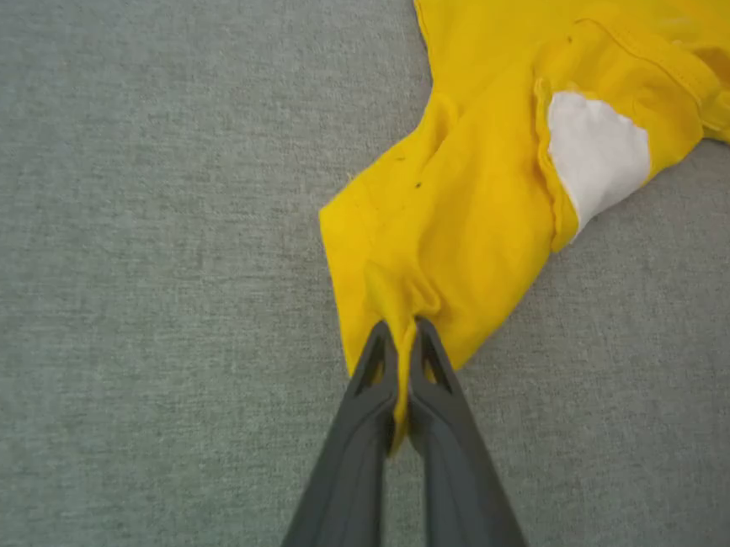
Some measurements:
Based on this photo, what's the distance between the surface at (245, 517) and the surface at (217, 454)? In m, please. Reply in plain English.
About 0.019 metres.

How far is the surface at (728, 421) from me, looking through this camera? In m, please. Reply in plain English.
Maybe 0.153 metres.

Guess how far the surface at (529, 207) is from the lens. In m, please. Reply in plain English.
Looks like 0.142 metres.

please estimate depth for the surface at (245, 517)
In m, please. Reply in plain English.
It's about 0.123 metres away.

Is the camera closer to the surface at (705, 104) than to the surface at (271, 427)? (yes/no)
No

